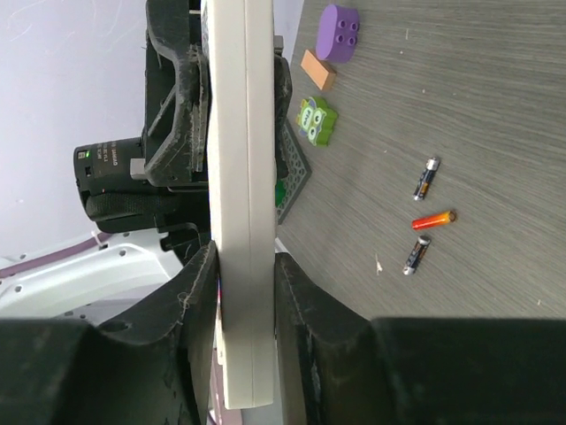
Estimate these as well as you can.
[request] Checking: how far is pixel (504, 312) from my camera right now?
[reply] 309 mm.
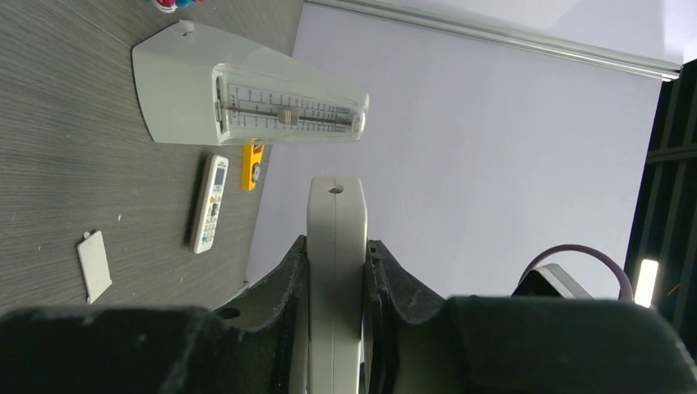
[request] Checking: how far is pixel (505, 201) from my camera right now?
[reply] 869 mm.
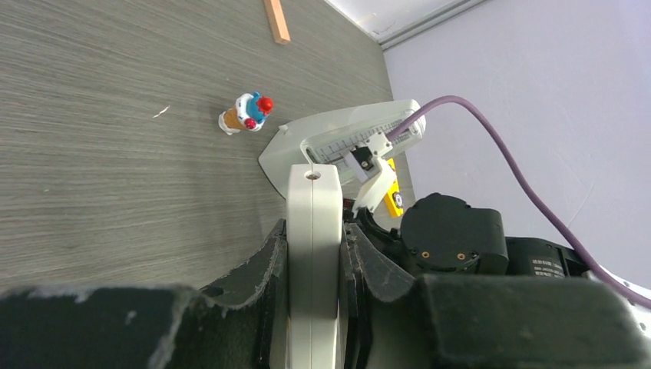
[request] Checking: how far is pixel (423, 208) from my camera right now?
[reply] 239 mm.
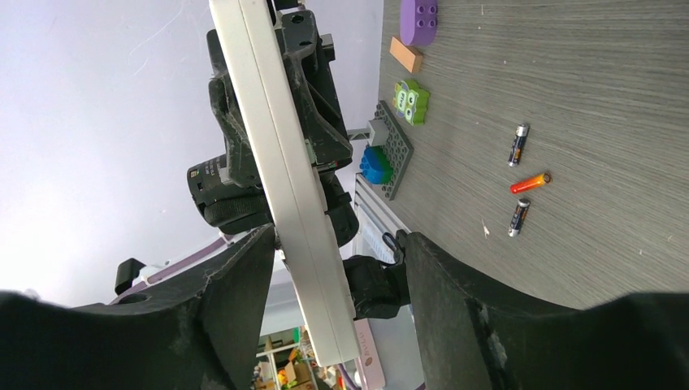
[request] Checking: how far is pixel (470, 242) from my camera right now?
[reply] 448 mm.
